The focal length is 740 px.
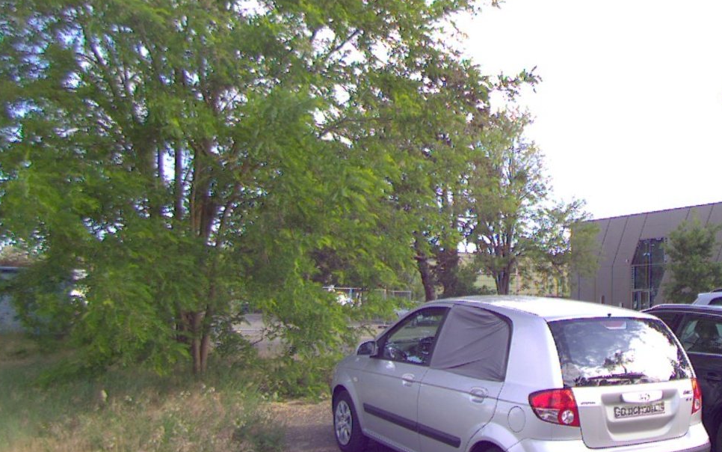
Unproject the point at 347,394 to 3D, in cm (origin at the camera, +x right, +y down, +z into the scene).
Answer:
(-10, 144, 658)

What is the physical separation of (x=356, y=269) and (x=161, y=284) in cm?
194

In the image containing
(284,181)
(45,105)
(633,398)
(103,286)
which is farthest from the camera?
(45,105)

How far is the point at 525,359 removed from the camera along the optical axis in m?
4.48

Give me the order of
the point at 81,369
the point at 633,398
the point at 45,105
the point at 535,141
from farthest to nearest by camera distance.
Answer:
the point at 535,141, the point at 45,105, the point at 81,369, the point at 633,398

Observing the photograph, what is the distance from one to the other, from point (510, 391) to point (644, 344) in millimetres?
1236

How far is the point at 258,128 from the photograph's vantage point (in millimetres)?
6820

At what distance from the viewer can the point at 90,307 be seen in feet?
22.3

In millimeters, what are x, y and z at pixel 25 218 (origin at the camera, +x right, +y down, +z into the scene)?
(-2925, -42, 7029)

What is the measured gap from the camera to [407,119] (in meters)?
9.10

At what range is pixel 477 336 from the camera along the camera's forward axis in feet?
16.4

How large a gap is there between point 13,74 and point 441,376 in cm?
700

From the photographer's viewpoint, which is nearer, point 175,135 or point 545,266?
point 175,135

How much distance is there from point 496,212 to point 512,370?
146 ft

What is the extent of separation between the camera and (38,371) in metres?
9.04

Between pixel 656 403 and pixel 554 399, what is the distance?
0.80m

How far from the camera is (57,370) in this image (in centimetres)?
881

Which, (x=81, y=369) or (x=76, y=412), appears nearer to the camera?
(x=76, y=412)

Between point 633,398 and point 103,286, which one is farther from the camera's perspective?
point 103,286

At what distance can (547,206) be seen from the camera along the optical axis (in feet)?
157

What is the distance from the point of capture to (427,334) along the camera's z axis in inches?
215

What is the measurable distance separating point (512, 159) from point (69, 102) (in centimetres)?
3804

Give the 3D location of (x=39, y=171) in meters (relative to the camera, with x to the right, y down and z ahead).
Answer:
(-2.79, -0.44, 7.02)
